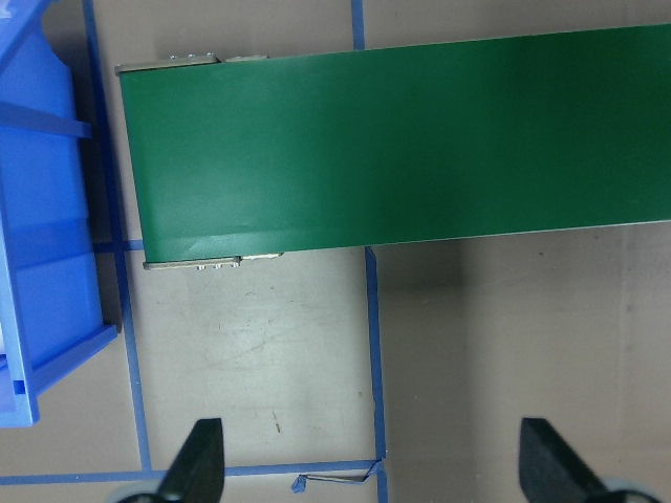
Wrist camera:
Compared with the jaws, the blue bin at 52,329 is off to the left.
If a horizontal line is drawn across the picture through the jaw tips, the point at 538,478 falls below it.
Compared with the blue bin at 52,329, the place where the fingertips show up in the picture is lower.
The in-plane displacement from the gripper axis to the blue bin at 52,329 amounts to 0.240 m left and 0.028 m down.
